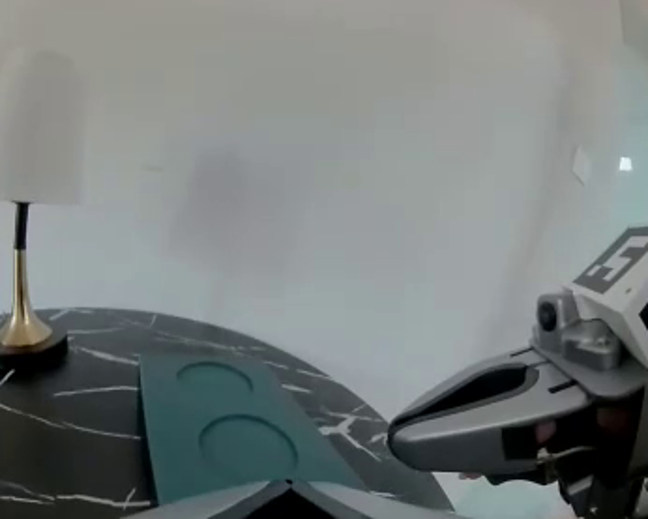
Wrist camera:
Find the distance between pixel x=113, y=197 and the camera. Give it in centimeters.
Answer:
50.5 cm.
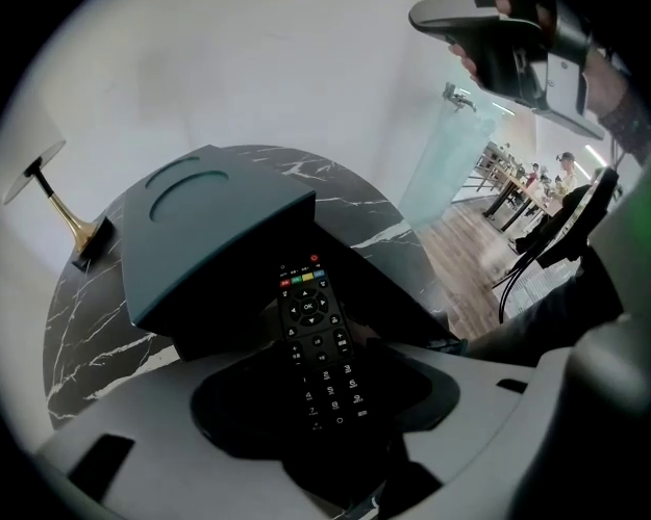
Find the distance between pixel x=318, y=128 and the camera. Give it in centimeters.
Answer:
45.9 cm.
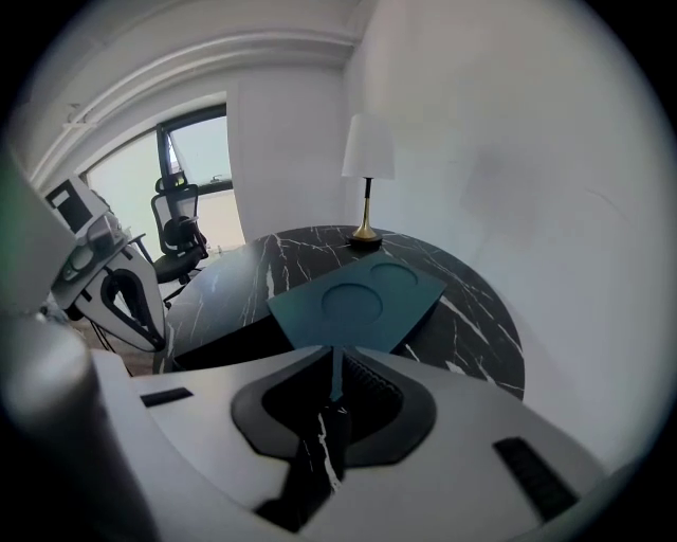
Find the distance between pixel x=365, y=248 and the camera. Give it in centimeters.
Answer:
50.3 cm.
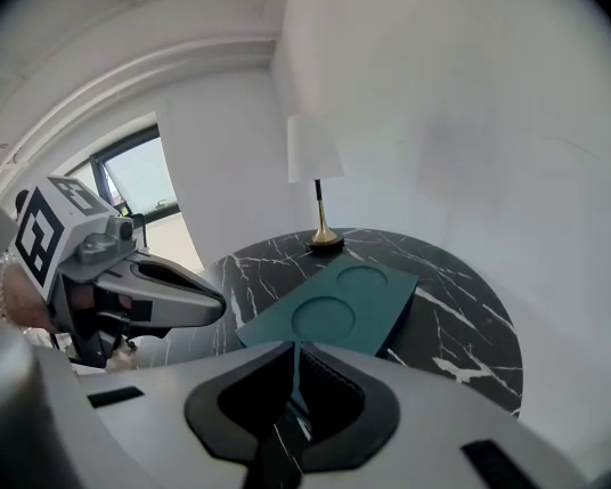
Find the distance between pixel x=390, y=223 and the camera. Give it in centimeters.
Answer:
60.6 cm.
